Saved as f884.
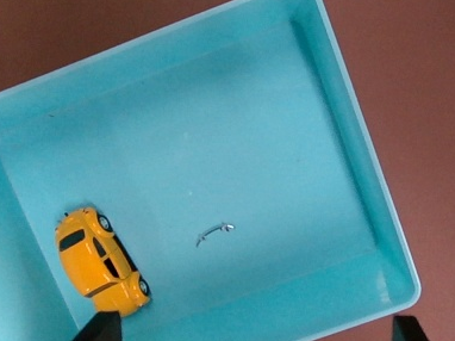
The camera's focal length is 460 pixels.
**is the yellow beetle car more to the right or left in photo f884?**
left

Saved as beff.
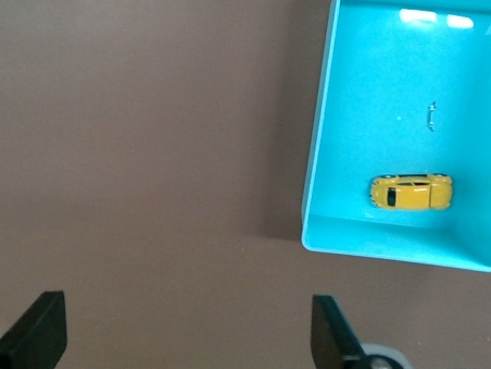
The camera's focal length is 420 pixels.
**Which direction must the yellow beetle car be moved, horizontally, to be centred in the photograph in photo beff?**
left

